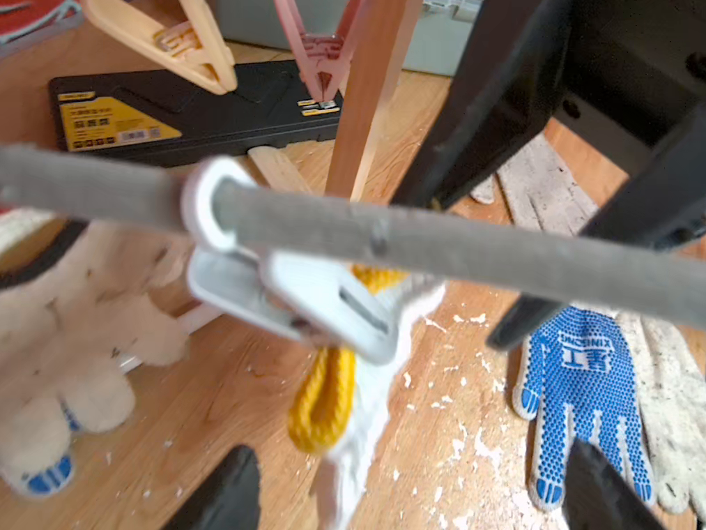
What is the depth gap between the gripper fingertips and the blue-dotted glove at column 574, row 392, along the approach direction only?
236 mm.

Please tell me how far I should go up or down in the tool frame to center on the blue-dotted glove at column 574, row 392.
241 mm down.

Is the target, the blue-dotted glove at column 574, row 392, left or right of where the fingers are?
Right.

